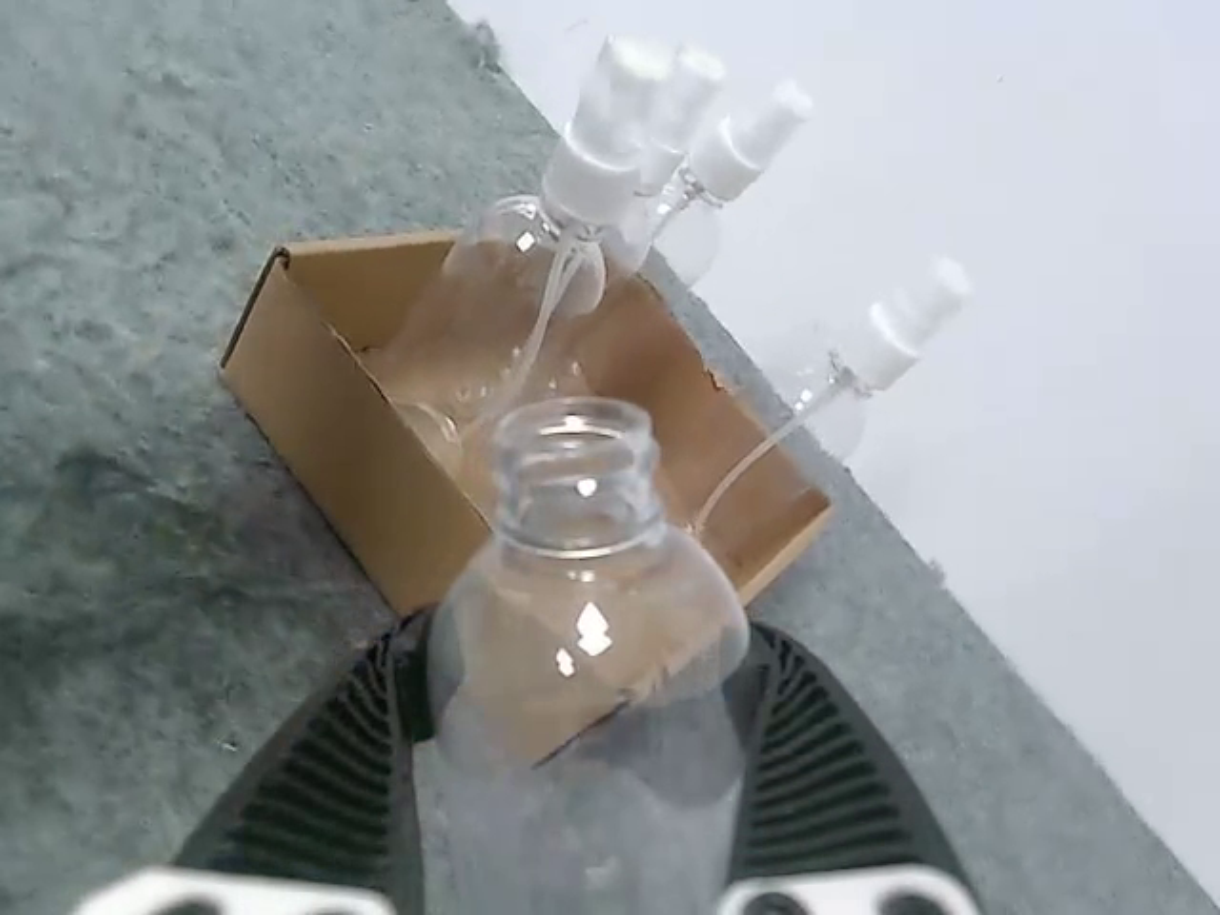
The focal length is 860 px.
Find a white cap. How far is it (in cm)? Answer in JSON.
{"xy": [734, 153], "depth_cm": 28.1}
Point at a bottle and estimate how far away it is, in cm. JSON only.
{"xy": [586, 643], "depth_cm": 10.7}
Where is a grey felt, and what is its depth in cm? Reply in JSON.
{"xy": [183, 134], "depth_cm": 31.4}
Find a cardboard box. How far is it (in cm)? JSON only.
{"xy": [311, 380], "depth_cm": 23.3}
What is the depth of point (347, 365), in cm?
22.4
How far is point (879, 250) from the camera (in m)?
0.436
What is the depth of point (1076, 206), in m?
0.384
